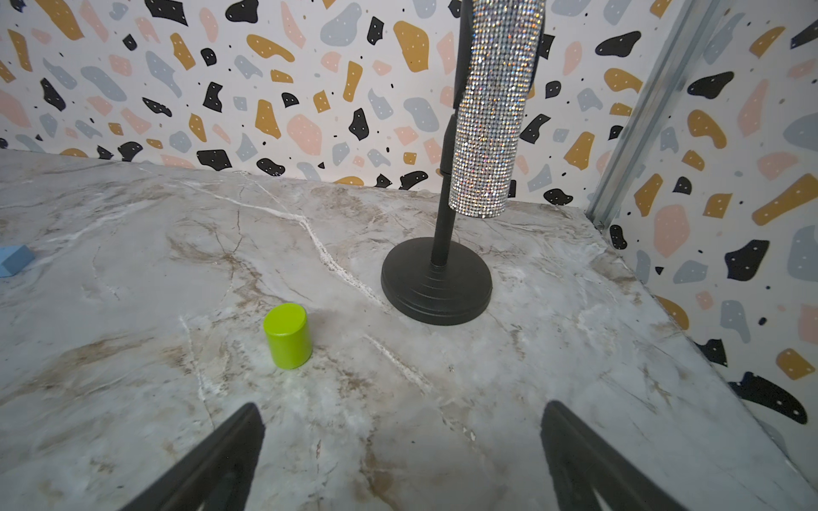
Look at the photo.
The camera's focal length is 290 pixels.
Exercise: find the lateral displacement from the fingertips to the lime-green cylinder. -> left by 0.081 m
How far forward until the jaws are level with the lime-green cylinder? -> 0.100 m
